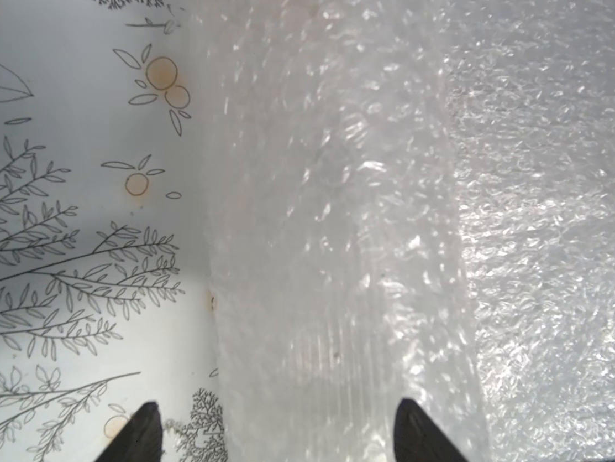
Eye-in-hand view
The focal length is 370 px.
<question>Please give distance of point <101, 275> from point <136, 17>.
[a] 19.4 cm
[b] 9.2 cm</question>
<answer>b</answer>
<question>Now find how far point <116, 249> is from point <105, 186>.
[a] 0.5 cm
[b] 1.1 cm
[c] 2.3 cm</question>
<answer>c</answer>
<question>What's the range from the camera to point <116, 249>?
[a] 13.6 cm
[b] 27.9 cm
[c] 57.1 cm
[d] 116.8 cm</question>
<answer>a</answer>
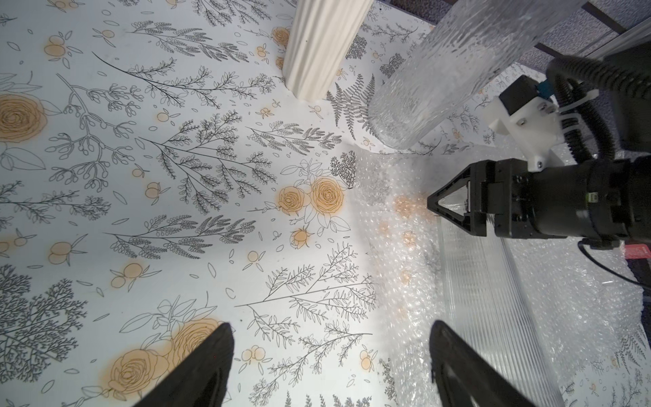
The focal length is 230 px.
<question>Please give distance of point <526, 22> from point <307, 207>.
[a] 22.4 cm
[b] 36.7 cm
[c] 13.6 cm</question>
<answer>a</answer>
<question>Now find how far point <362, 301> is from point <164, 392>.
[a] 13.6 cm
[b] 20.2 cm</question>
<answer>b</answer>
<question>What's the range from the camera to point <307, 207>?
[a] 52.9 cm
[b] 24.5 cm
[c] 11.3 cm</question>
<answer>b</answer>
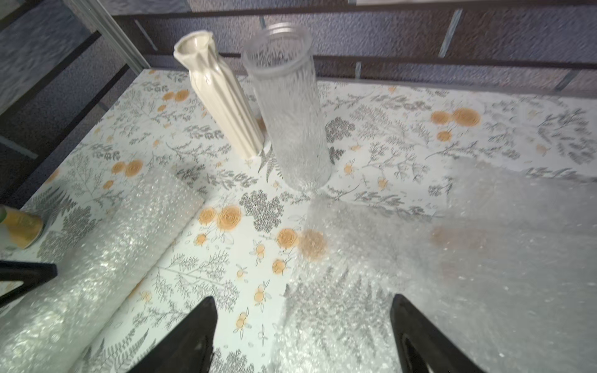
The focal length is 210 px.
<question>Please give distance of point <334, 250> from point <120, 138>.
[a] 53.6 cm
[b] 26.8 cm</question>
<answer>a</answer>
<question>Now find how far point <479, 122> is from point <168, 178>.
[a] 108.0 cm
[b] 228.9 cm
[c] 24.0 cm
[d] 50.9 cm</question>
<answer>d</answer>
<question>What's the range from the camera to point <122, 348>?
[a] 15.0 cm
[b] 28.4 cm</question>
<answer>b</answer>
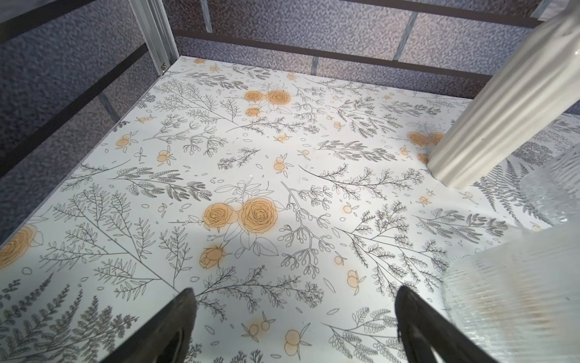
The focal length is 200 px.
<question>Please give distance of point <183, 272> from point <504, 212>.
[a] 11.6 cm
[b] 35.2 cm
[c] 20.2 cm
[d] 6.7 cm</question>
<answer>b</answer>
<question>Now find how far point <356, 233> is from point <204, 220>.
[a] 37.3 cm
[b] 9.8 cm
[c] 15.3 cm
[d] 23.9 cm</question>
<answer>c</answer>
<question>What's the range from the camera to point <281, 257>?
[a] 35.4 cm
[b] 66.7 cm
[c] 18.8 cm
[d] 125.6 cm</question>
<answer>c</answer>
